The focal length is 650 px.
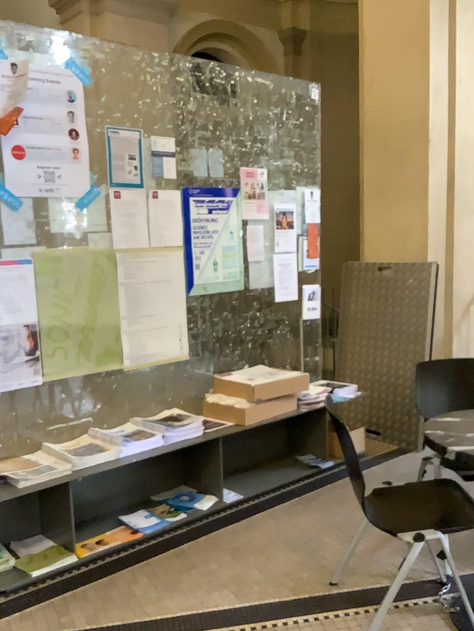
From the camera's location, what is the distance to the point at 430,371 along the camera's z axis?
10.2ft

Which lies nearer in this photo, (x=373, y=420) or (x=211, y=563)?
(x=211, y=563)

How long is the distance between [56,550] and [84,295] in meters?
1.20

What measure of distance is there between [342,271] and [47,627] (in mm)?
3191

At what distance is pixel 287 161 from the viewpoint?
4.09 m

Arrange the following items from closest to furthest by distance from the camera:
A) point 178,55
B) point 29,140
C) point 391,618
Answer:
1. point 391,618
2. point 29,140
3. point 178,55

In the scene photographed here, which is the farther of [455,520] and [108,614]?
[108,614]

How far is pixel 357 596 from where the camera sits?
2521 millimetres

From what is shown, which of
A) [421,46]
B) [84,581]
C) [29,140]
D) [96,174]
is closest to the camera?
[84,581]

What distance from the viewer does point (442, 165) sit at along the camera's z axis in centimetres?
432

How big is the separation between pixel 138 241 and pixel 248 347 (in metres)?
1.03

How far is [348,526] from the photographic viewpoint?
10.4ft

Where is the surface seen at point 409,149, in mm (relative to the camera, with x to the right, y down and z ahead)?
(1149, -1102, 4337)

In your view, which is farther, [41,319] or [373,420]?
[373,420]

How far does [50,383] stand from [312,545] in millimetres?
1450

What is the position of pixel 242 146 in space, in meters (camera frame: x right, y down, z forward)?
(0.03, -0.99, 3.85)

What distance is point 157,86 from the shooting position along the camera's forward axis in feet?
11.2

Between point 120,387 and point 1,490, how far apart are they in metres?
0.85

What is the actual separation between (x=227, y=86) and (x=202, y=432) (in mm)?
1957

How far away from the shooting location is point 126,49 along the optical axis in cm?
332

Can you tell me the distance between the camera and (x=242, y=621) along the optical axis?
239 centimetres

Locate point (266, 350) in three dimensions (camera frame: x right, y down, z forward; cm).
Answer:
(19, 22, 414)

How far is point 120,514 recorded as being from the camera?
10.8ft
